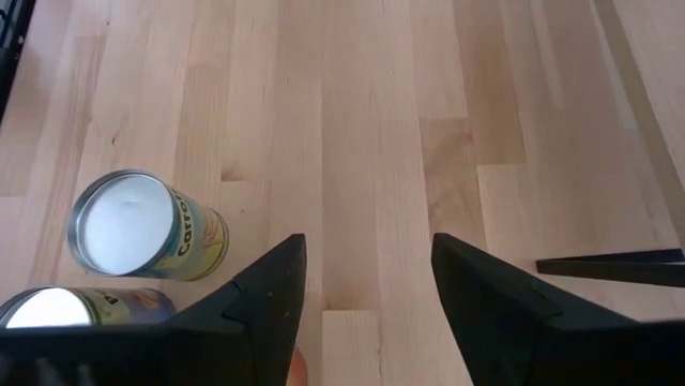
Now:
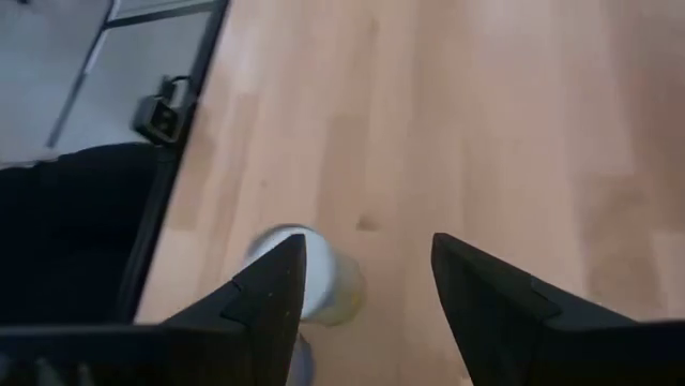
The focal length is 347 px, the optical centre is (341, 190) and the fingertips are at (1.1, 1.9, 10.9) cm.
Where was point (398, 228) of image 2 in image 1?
[262, 178]
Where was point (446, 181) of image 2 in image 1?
[308, 130]
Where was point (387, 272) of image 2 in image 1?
[252, 221]
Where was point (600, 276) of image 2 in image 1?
[439, 207]
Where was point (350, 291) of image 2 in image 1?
[213, 241]
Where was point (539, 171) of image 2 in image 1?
[390, 116]
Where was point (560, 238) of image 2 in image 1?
[406, 177]
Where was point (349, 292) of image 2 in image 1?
[212, 243]
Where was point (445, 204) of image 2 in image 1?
[306, 152]
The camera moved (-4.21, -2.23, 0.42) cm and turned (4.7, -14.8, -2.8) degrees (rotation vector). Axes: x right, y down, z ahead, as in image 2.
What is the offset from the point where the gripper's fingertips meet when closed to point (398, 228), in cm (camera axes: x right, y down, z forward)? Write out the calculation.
In image 1: (262, 178)
Lens distortion: small
Without the rotation = (262, 178) rotated by (-4.7, 14.8, 2.8) degrees = (353, 205)
Parallax in x = 353 - 398 = -45 px
Pixels from centre = 353 - 341 = 12 px
Depth = (focal length * move right - pixels from centre * move ahead) / parallax = (347 * (-4.21) - 12 * 0.42) / (-45) = (-1460.87 - 5.04) / (-45) = -1465.91 / (-45) = 32.6 cm
Right of the camera = (x - centre x) * depth / focal length = (398 - 341) * 32.6 / 347 = 5.4 cm
Down from the camera = (y - centre y) * depth / focal length = (228 - 190) * 32.6 / 347 = 3.6 cm
Offset = (right, down, depth) - fingertips = (5.4, 3.6, 32.6) - (1.1, 1.9, 10.9) = (4.3, 1.7, 21.7) cm
If I closed now, would that point be between the fingertips? no
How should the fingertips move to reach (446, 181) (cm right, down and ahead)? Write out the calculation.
In image 1: (308, 130)
Lens distortion: small
Without the rotation = (308, 130) rotated by (-4.7, 14.8, 2.8) degrees = (400, 159)
Parallax in x = 400 - 446 = -46 px
Pixels from centre = 400 - 341 = 59 px
Depth = (focal length * move right - pixels from centre * move ahead) / parallax = (347 * (-4.21) - 59 * 0.42) / (-46) = (-1460.87 - 24.78) / (-46) = -1485.65 / (-46) = 32.3 cm
Right of the camera = (x - centre x) * depth / focal length = (446 - 341) * 32.3 / 347 = 9.8 cm
Down from the camera = (y - centre y) * depth / focal length = (181 - 190) * 32.3 / 347 = -0.8 cm
Offset = (right, down, depth) - fingertips = (9.8, -0.8, 32.3) - (1.1, 1.9, 10.9) = (8.7, -2.7, 21.4) cm
If I closed now, would that point be between the fingertips? no
